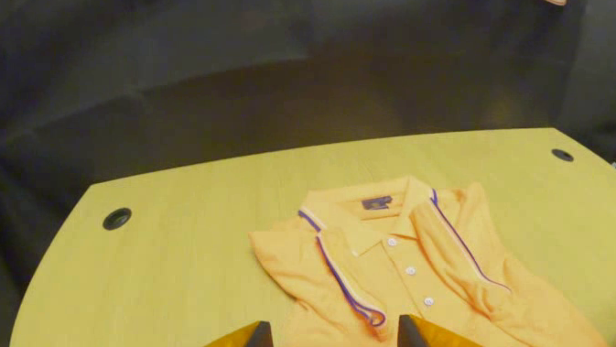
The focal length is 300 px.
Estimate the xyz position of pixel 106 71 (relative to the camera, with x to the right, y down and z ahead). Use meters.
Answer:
(-0.391, -0.234, 0.438)

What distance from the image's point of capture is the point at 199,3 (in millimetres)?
410

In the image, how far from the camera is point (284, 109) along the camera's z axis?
0.531 meters

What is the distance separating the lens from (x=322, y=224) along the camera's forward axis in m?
0.362

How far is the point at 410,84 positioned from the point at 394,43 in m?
0.099

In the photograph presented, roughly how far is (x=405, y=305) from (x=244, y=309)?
0.159m

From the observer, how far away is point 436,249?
11.36 inches

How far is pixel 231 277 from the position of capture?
303mm

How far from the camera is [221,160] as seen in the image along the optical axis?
57.1 cm

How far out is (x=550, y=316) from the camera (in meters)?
0.182

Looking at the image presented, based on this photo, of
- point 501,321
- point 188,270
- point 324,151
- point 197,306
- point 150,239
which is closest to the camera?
point 501,321

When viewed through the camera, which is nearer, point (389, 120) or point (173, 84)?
point (173, 84)

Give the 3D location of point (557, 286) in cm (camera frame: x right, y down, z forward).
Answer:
(28.1, 13.6, 21.5)

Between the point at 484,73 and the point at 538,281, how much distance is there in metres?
0.493

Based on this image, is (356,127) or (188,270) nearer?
(188,270)

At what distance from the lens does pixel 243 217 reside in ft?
1.332

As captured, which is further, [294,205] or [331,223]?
[294,205]

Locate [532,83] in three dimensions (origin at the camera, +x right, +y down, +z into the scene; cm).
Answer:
(53.0, -26.6, 52.5)

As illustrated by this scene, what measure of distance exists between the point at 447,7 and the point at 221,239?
1.987 feet

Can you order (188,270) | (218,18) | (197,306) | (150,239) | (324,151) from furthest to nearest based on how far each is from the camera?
(324,151) > (218,18) > (150,239) > (188,270) > (197,306)

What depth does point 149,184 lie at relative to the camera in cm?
52.2

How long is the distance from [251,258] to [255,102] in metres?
0.323

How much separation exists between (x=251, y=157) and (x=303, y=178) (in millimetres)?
138
